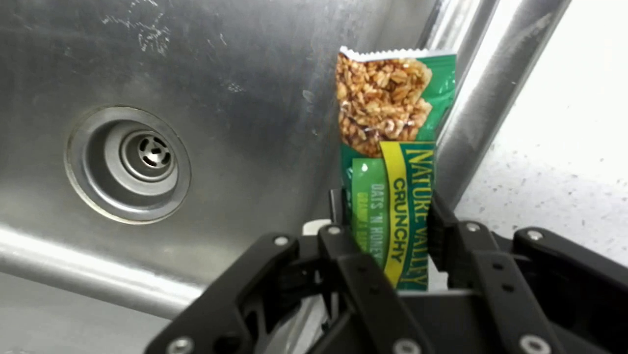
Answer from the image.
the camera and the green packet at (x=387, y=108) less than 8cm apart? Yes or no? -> No
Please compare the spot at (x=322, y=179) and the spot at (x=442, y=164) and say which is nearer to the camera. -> The spot at (x=442, y=164)
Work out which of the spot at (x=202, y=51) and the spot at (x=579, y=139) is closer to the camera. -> The spot at (x=579, y=139)
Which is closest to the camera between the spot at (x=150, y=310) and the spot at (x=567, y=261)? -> The spot at (x=567, y=261)
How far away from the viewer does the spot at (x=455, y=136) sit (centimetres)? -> ~18.1cm
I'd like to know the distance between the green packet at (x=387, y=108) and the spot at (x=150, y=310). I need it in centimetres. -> ~34.2cm
